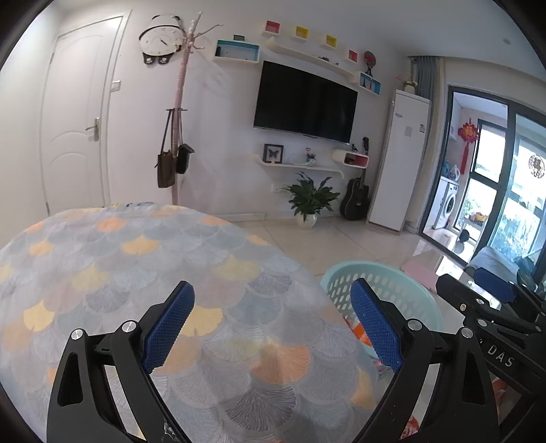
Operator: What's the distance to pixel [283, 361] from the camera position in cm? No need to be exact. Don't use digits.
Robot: sixteen centimetres
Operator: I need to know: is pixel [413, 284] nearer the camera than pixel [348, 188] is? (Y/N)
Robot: Y
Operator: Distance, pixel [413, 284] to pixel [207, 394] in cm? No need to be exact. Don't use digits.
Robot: forty-five centimetres
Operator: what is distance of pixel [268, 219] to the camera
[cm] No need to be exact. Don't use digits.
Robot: two hundred eleven centimetres
